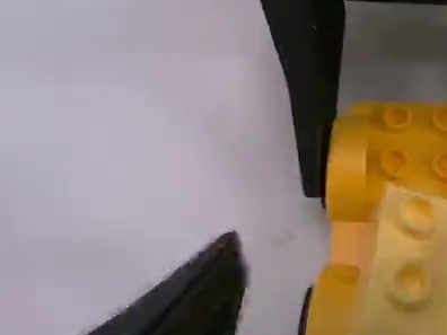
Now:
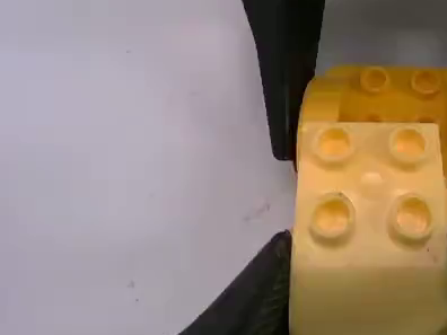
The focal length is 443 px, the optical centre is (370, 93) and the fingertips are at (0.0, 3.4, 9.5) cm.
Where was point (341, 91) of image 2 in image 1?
[367, 129]
